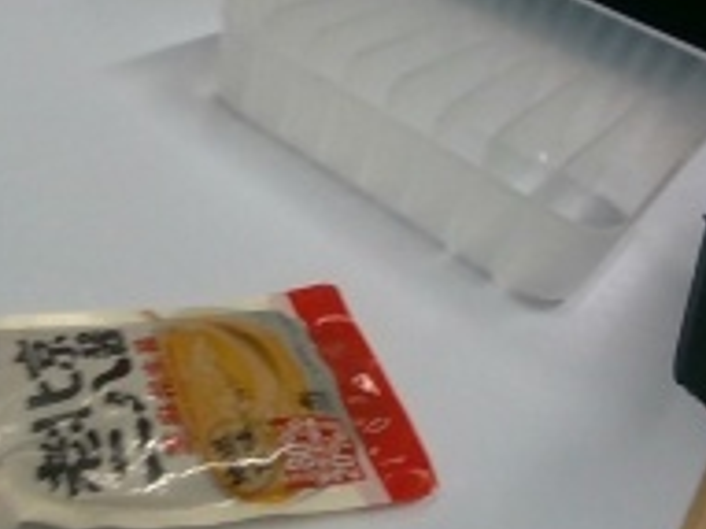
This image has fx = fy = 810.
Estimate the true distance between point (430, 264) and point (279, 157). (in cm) 9.5 cm
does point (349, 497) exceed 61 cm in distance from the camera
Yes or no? no
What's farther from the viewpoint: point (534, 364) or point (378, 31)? point (378, 31)
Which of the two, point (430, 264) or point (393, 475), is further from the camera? point (430, 264)
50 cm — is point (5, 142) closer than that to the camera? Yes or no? yes
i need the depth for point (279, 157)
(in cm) 40.8 cm
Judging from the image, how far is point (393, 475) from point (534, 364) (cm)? 10.0 cm
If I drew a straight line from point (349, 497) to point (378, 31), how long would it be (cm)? 27.1 cm
